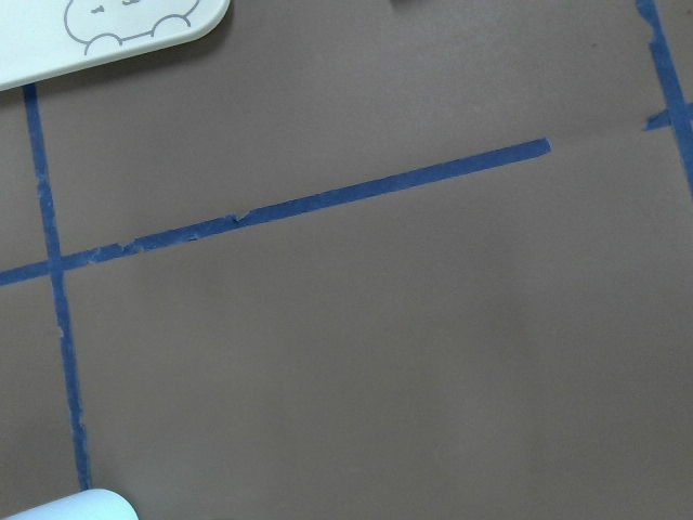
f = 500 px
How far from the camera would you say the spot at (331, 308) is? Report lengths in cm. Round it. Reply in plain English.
The camera is separated from the spot at (331, 308) by 30 cm.
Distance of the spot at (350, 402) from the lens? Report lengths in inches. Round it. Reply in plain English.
The spot at (350, 402) is at a depth of 12 in.
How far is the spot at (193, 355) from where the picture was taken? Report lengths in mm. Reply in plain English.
Relative to the camera, the spot at (193, 355) sits at a depth of 316 mm.
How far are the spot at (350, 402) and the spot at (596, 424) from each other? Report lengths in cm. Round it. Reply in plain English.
In the real scene, the spot at (350, 402) and the spot at (596, 424) are separated by 14 cm, point to point.
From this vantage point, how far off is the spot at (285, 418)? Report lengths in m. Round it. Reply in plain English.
The z-distance from the camera to the spot at (285, 418) is 0.30 m.
